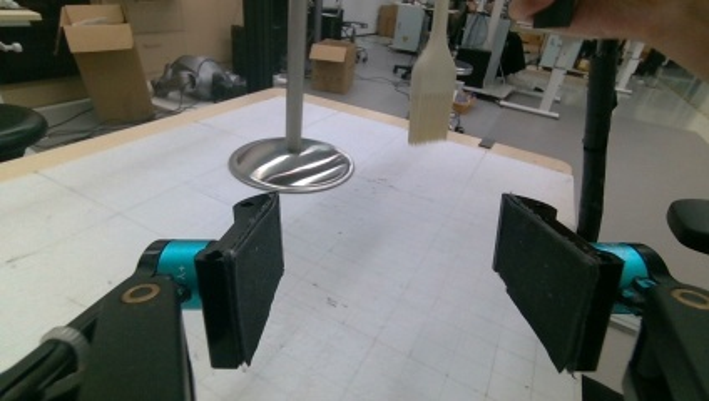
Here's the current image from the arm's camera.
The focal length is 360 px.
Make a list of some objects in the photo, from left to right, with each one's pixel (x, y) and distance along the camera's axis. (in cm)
- black stool: [20, 127], 91.8 cm
- cardboard box: [99, 37], 175.8 cm
- metal paper towel holder: [293, 162], 41.6 cm
- cardboard box: [333, 60], 286.3 cm
- white metal desk frame: [497, 34], 321.7 cm

